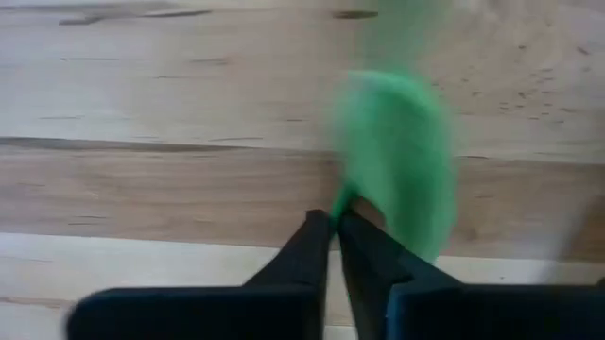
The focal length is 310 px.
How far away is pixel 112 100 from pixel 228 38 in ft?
0.12

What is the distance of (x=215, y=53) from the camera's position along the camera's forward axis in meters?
0.07

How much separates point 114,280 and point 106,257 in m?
0.01

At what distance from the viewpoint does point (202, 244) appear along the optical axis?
10.6 centimetres

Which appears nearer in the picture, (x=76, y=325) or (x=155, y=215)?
(x=76, y=325)

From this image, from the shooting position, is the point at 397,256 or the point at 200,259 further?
the point at 200,259

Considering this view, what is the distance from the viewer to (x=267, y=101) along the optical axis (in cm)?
7.7

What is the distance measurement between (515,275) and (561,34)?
8.0cm

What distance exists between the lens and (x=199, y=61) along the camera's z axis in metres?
0.07

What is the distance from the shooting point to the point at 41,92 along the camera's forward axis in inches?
3.06

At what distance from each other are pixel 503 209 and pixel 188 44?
0.10 metres

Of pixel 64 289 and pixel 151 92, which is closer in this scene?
pixel 151 92

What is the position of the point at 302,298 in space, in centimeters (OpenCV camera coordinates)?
(-0.1, 1.5, 3.5)

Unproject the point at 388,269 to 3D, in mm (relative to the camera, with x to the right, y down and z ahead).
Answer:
(17, 21, 65)

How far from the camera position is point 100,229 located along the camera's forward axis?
0.10m

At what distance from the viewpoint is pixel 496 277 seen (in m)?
0.11

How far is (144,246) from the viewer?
0.352ft

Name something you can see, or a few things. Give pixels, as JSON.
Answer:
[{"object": "green stem", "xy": [397, 156]}]
